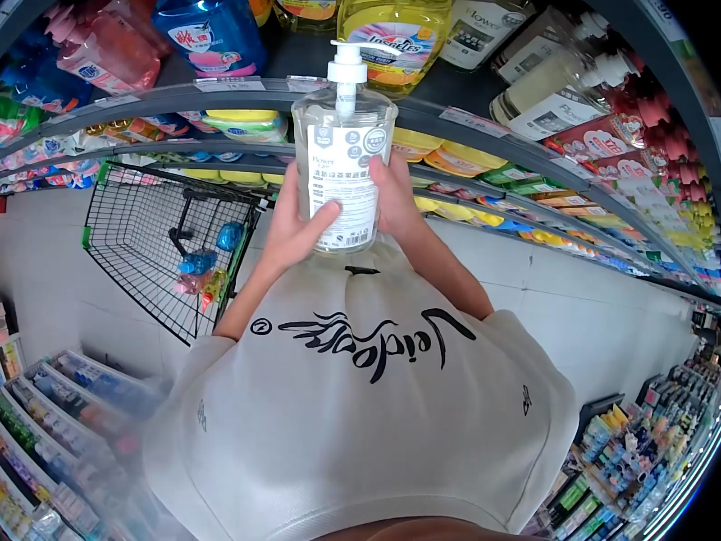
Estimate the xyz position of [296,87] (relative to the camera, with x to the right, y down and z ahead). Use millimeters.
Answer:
(-77, -239, 296)

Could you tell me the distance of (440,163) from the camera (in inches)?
23.35

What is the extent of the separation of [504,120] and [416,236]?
9.20 inches

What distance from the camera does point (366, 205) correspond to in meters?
0.290

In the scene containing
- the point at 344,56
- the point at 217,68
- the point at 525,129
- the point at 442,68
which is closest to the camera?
the point at 344,56

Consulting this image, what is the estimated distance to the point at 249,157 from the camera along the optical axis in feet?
2.839

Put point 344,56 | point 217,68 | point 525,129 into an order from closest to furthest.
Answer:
1. point 344,56
2. point 217,68
3. point 525,129

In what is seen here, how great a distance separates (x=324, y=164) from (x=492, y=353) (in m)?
0.240

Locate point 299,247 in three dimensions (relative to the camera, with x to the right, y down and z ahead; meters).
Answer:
(-0.066, -0.026, 0.296)

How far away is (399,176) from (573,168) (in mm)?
337

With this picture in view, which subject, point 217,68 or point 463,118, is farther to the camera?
point 463,118

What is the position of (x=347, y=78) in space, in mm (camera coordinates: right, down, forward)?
(-7, -169, 203)

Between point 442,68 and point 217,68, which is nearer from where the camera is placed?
point 217,68

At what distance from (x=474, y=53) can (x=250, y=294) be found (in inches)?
17.67

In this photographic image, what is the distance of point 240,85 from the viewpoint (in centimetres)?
28.4

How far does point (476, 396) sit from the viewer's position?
0.189 m

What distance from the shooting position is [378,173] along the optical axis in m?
0.246

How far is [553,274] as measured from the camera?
1634mm

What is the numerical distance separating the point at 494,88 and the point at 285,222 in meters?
0.388

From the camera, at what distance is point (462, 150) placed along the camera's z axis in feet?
1.628

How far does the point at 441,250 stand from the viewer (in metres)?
0.357

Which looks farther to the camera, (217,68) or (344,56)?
(217,68)

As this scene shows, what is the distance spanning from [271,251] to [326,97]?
182 millimetres
